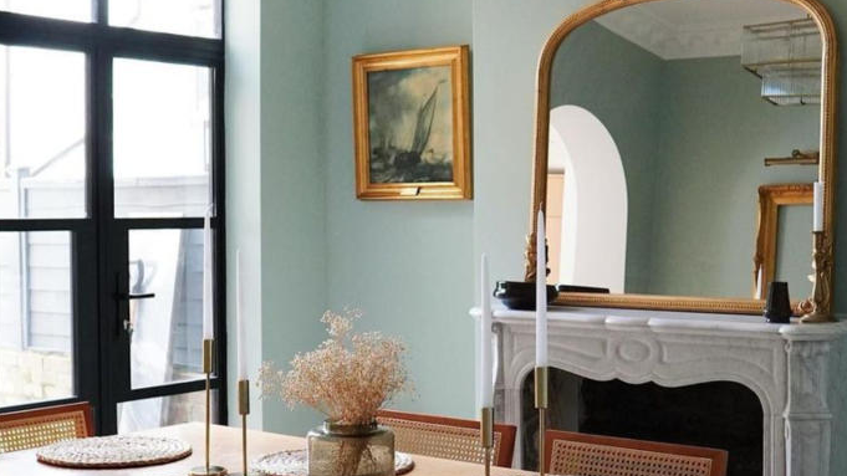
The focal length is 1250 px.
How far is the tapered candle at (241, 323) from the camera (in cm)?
275.8
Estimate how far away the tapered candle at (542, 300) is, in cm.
225.0
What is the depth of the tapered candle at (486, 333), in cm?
230.3
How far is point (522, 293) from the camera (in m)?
4.32
